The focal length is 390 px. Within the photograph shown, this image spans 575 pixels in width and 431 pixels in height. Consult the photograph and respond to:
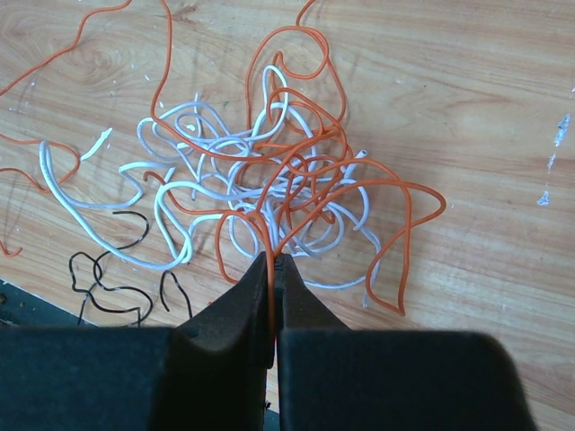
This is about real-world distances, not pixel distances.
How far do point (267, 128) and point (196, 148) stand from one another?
4.4cm

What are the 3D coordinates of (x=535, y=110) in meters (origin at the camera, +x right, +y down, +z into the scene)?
(0.115, -0.048, 0.175)

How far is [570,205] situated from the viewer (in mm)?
170

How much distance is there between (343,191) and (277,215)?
0.119 feet

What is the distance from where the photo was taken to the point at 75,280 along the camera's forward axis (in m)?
0.254

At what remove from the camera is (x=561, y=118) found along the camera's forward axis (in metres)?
0.172

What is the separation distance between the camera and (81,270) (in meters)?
0.253

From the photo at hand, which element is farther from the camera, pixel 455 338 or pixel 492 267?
pixel 492 267

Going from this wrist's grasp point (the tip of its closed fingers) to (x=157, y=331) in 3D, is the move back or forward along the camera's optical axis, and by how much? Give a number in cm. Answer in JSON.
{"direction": "back", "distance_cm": 11.5}

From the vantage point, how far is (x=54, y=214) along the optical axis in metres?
0.261

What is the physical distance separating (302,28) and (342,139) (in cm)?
6.7

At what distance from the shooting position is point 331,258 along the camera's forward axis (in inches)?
7.96

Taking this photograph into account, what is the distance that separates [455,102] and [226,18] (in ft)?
0.452

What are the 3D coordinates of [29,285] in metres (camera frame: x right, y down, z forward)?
(-0.177, 0.048, 0.265)

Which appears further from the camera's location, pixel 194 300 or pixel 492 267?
pixel 194 300

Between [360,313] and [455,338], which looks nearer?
[455,338]

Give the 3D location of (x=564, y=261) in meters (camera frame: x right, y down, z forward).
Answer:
(0.124, 0.021, 0.170)

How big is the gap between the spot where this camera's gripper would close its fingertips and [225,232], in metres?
0.079

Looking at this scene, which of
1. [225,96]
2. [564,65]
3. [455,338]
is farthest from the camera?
[225,96]

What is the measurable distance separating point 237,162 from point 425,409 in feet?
0.643

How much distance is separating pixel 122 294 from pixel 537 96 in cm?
25.2

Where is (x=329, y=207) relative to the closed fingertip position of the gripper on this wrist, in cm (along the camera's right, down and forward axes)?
(2.6, -2.3, 5.0)

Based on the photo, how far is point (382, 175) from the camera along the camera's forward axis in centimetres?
19.5

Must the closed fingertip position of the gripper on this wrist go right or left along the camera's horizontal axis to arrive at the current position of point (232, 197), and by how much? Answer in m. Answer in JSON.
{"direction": "left", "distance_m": 0.027}

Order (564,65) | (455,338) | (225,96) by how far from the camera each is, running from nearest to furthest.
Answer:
(455,338) → (564,65) → (225,96)

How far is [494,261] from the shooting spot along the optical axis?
17.9 cm

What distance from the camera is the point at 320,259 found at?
0.204m
